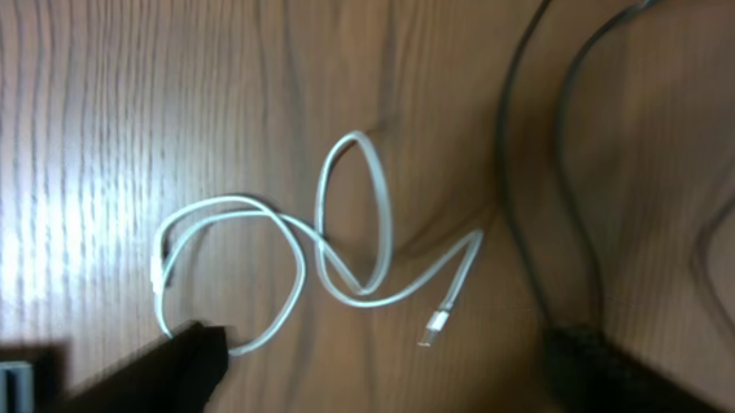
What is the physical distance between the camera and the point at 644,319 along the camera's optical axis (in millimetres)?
339

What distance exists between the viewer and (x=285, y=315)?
29.1 cm

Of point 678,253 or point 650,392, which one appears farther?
point 678,253

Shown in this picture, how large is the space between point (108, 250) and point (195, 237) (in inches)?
2.03

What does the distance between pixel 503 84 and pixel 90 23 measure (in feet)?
0.873

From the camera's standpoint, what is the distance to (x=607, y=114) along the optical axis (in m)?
0.312

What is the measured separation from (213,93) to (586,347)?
0.832ft

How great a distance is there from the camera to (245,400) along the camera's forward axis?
0.294m

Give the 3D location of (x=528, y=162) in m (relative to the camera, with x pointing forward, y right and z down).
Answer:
(0.306, 0.119, -0.033)

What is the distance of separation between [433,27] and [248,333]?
0.243 m

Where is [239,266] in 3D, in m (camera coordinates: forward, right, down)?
(0.282, -0.084, 0.039)

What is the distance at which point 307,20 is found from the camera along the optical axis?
27.0 centimetres

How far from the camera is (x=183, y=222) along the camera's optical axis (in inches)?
10.77

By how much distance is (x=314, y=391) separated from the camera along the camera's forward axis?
300 millimetres

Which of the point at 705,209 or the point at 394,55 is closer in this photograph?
the point at 394,55

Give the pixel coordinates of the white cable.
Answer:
(388, 216)

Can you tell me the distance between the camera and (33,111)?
0.834 ft
